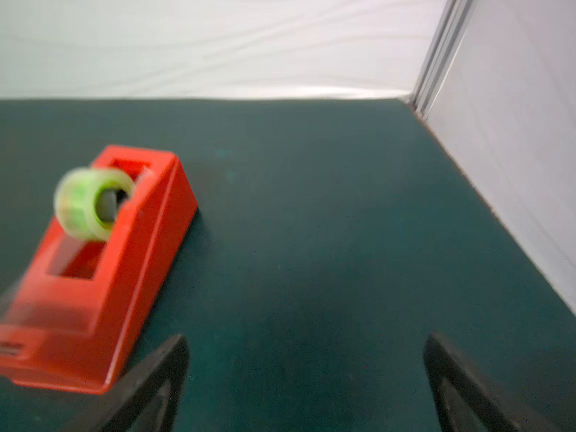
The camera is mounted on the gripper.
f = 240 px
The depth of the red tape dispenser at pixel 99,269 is 0.157m.
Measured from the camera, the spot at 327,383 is 0.168m away.
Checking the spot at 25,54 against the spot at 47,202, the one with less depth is the spot at 47,202.
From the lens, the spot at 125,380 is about 0.073m away.
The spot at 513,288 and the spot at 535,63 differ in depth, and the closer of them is the spot at 513,288.
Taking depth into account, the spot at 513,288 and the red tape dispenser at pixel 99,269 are 0.330m apart.
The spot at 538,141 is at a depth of 0.254m.
